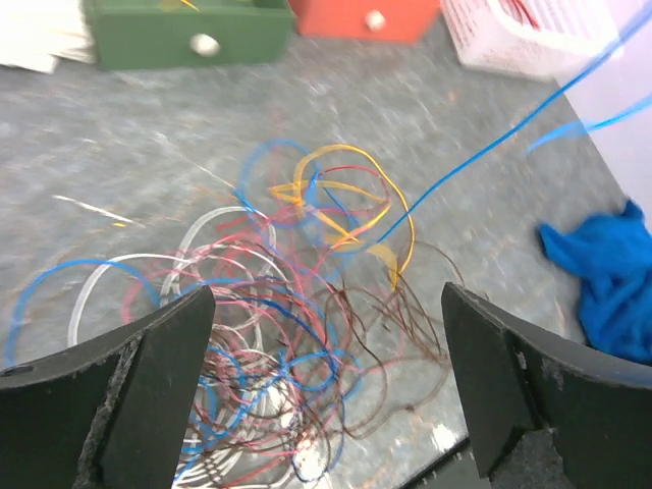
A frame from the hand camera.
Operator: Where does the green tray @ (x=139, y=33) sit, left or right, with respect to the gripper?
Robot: Left.
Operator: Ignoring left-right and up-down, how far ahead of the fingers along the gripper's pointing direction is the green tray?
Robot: 278 mm.
